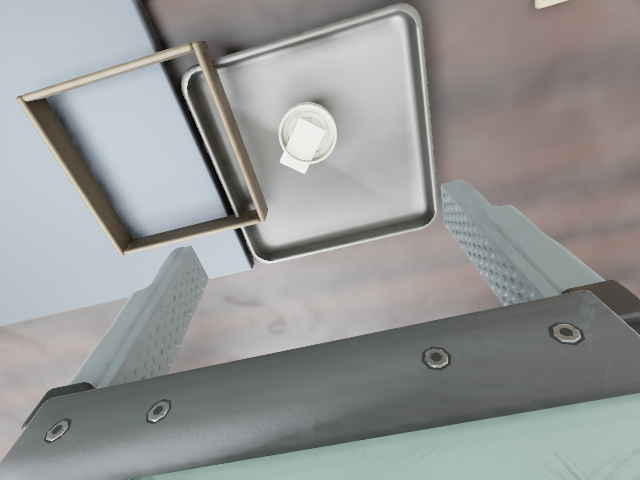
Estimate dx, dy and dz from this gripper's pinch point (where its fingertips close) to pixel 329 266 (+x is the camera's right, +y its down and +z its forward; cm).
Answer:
(0.8, 2.0, 7.0)

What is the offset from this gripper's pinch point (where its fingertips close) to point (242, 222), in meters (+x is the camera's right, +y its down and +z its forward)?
(-0.040, -0.007, 0.028)

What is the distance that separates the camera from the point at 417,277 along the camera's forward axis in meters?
0.229

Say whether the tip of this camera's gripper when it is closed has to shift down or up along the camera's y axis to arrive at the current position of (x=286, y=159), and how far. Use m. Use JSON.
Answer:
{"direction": "up", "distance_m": 0.037}

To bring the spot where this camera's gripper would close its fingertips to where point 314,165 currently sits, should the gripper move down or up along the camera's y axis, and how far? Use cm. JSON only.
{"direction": "up", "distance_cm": 3.8}

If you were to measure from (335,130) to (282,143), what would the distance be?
0.026 meters

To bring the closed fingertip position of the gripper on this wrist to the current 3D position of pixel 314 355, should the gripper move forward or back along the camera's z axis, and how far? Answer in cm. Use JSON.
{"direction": "back", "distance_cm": 8.9}

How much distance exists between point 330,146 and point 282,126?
0.025 meters

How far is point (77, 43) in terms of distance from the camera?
0.151 metres

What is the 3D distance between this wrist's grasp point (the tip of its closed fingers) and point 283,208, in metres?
0.052

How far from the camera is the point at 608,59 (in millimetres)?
164

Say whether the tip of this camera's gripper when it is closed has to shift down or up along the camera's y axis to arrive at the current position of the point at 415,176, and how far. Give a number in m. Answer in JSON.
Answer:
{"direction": "up", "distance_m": 0.033}

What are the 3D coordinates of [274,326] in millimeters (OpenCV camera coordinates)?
(-33, 63, 249)

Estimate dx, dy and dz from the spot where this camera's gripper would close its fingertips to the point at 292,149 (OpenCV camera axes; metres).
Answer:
(-0.012, -0.042, 0.013)

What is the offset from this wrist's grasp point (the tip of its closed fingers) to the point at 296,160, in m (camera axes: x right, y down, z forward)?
(-0.010, -0.036, 0.014)

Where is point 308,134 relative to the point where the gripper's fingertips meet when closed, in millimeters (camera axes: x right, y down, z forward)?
(-4, -48, 10)

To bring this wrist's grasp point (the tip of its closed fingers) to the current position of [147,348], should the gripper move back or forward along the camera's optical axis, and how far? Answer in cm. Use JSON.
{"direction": "back", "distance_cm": 4.4}

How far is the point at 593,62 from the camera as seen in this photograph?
0.165m

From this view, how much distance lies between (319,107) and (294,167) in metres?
0.031

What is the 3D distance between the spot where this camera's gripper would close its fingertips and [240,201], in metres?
0.062
